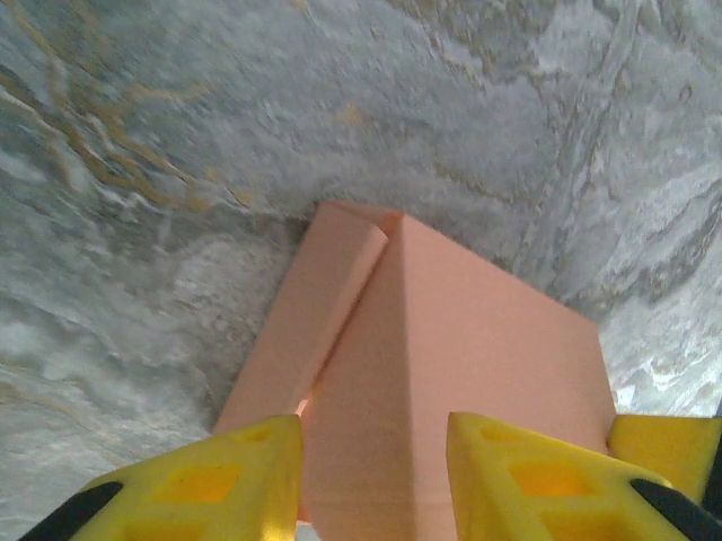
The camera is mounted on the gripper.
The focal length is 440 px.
| forward gap from the fingertips along the approach axis to the cardboard @ (395, 329) | 0.034 m |
| gripper centering move for the cardboard @ (395, 329) | 0.006 m right, 0.005 m up |
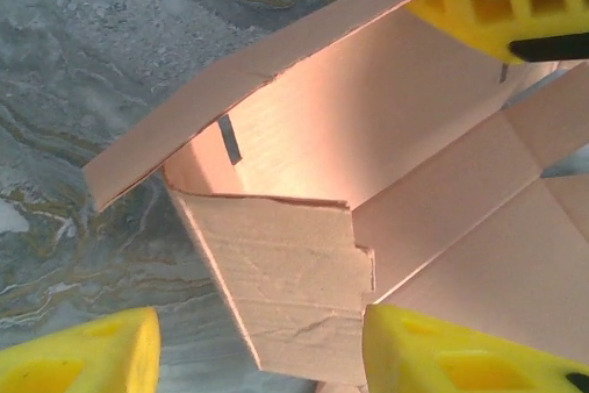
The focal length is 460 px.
| forward gap from the fingertips along the approach axis to the paper box @ (295, 270) | 0.013 m |
| gripper centering move for the paper box @ (295, 270) | 0.008 m right, 0.005 m up |
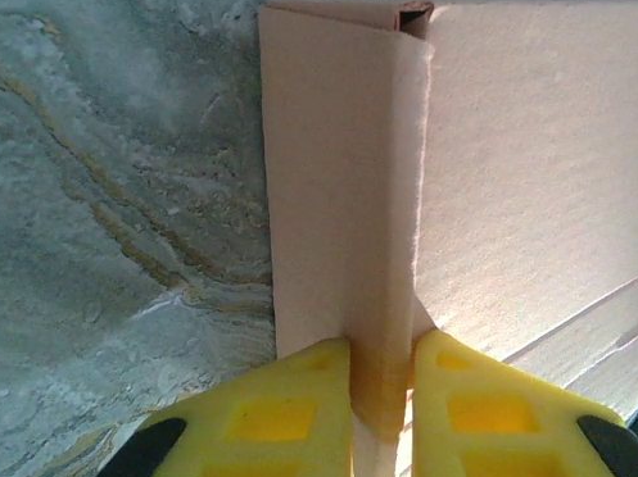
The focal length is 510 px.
| forward gap from the fingertips along the approach axis to the cardboard @ (496, 167) | 0.009 m |
| gripper centering move for the cardboard @ (496, 167) | 0.020 m right, 0.037 m up |
